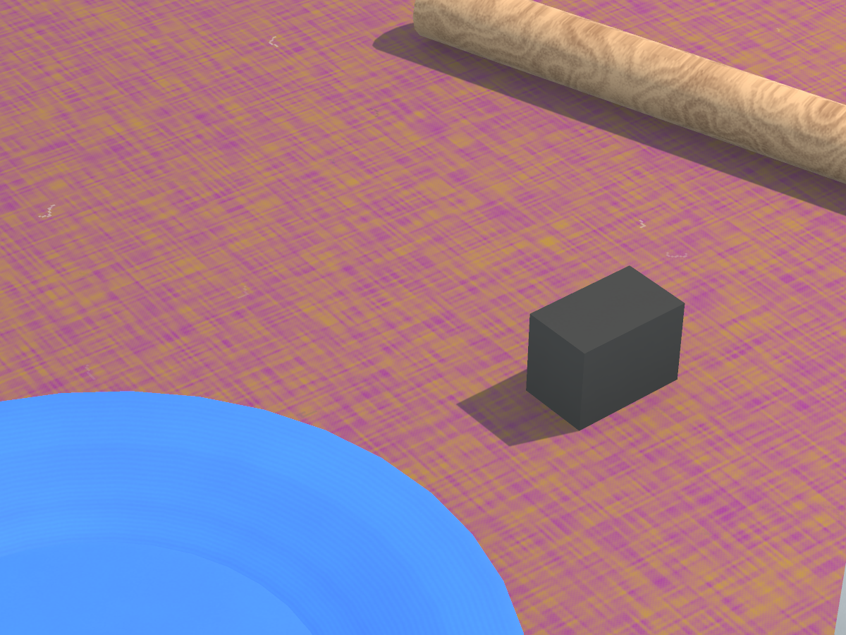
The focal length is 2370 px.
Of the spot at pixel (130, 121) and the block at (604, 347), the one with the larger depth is the spot at pixel (130, 121).
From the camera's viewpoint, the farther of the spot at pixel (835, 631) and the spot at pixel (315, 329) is the spot at pixel (315, 329).
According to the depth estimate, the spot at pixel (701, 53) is 0.872 m from the camera.
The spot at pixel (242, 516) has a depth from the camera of 0.652 m.
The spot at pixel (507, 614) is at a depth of 0.610 m.
